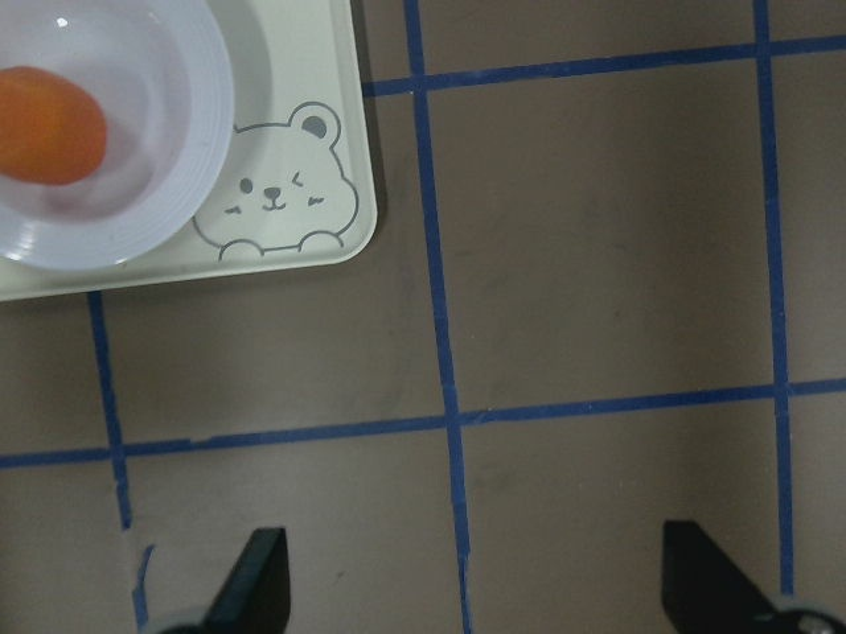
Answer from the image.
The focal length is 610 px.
TCP to the orange, side/vertical/depth components? -> 23.7 cm to the left, then 15.2 cm up, then 22.3 cm forward
